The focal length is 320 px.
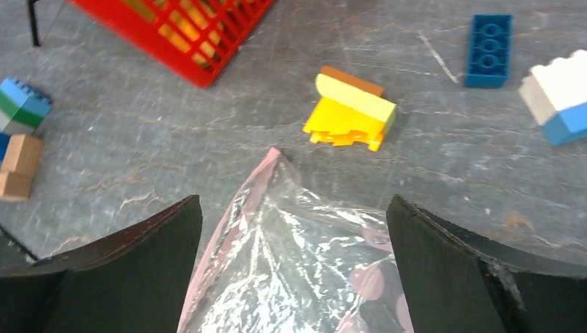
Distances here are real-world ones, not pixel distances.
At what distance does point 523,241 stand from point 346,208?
0.468 ft

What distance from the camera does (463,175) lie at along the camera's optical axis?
27.7cm

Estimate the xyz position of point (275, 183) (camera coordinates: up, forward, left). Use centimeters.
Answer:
(-1.6, 31.8, 1.7)

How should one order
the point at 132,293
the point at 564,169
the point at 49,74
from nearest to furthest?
the point at 132,293, the point at 564,169, the point at 49,74

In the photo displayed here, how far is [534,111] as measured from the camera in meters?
0.27

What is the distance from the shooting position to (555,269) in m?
0.07

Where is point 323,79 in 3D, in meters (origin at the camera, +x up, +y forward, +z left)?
(0.083, 0.304, -0.028)

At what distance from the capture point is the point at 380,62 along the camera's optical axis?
1.074 ft

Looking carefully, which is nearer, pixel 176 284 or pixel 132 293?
pixel 132 293

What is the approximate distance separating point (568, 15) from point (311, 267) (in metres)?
0.33

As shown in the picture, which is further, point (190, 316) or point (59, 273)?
point (190, 316)

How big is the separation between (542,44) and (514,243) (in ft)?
0.60

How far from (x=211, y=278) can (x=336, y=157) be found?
0.17 m

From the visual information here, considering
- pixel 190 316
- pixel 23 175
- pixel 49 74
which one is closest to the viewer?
pixel 190 316

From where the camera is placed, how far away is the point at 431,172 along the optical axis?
285mm

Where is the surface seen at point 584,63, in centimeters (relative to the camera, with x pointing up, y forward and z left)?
(8.0, 24.6, -22.8)

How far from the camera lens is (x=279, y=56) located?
1.191 ft

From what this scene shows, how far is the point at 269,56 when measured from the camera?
0.37m

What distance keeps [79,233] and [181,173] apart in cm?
14.4

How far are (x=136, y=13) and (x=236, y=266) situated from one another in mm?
233

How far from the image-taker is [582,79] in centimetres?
24.3

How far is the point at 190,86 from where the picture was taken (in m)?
0.39

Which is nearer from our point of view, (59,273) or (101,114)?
(59,273)
